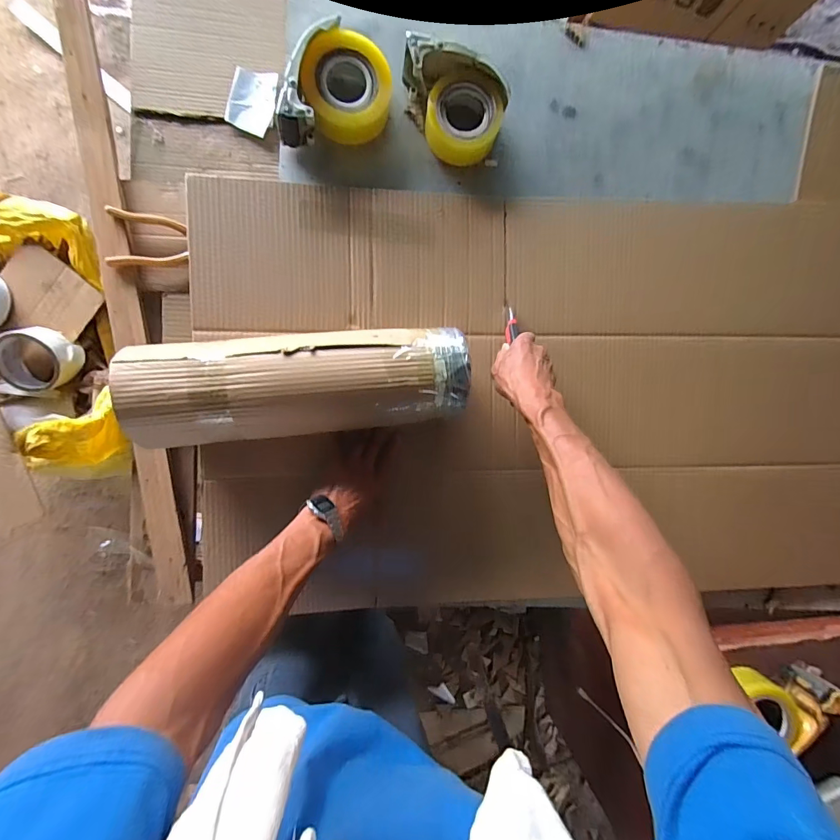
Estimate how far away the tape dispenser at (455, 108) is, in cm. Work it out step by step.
Endpoints: (457, 43), (457, 168)
Physical size ≈ 18.3 cm
Size in pixels = 168 - 43 = 125 px
Focal length ≈ 390 px
Distance = focal length · physical size / size in pixels = 390 · 18.3 / 125 = 57.1 cm
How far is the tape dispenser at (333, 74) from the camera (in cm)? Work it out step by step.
Endpoints: (335, 17), (335, 143)
Physical size ≈ 17.9 cm
Size in pixels = 143 - 17 = 126 px
Distance = focal length · physical size / size in pixels = 390 · 17.9 / 126 = 55.4 cm
